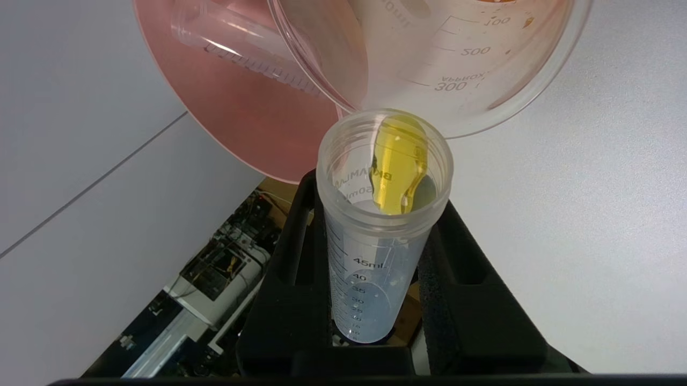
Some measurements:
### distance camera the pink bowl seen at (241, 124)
The camera is 10.5in from the pink bowl seen at (241, 124).

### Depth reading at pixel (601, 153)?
Approximately 7.5in.

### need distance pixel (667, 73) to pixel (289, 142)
Estimated: 8.4in.

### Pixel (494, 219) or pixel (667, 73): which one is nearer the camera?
Pretty sure it's pixel (667, 73).

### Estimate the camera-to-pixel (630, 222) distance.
Looks like 8.2in.

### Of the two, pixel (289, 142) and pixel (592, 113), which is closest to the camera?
Pixel (592, 113) is nearer.

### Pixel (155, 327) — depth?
97.8in or so.

